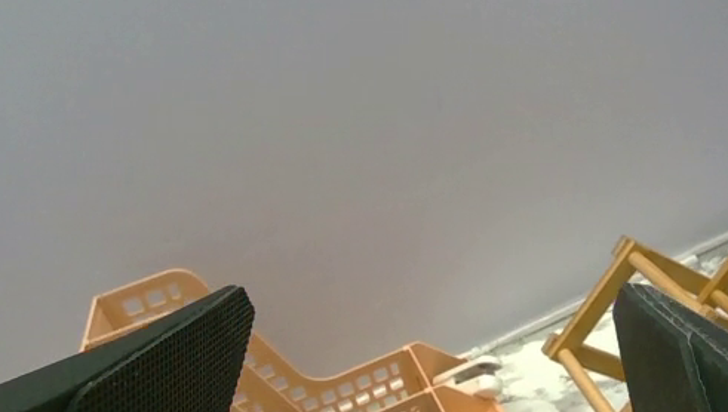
Judging by eye, the point at (297, 131) is 65.6cm from the camera.
Of the two, the point at (134, 365) and the point at (544, 45), the farther is the point at (544, 45).
The camera sees the point at (564, 224) at a depth of 78.8cm.
Of the point at (553, 307) and the point at (279, 289), the one farther from the camera is the point at (553, 307).
The camera sees the point at (315, 175) at a depth of 67.8cm.
The distance separating the point at (297, 131) and the point at (315, 175) is roughly 5.1cm.
As the crow flies, the point at (553, 307) to the point at (279, 289) is 36.6cm.
